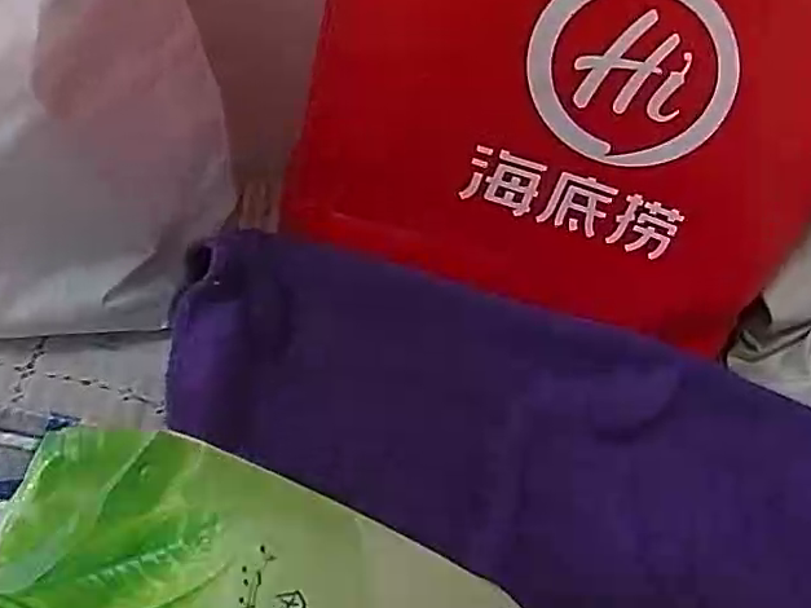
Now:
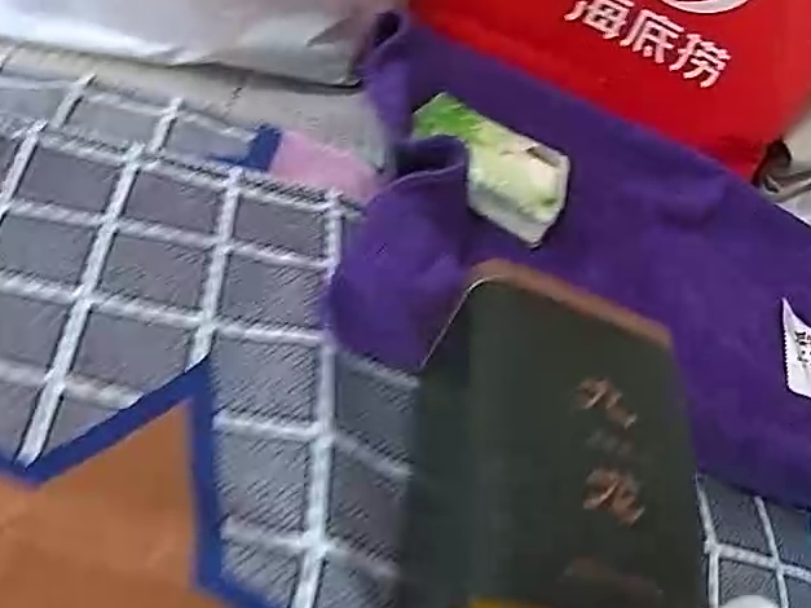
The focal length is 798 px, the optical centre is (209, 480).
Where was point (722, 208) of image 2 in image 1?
[673, 407]
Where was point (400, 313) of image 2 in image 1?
out of view
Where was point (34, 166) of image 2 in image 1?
out of view
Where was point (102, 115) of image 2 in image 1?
out of view
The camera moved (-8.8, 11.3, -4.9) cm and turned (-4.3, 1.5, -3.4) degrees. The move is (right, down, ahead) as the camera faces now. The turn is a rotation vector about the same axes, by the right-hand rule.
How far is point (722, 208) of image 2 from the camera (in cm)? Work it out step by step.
Match in image 1: (673, 407)
Lens distortion: too large to triangulate
Depth by eye ≈ 37.7 cm
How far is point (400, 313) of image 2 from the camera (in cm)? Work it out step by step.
Match in image 1: out of view, so can't triangulate
Depth by eye ≈ 25.4 cm
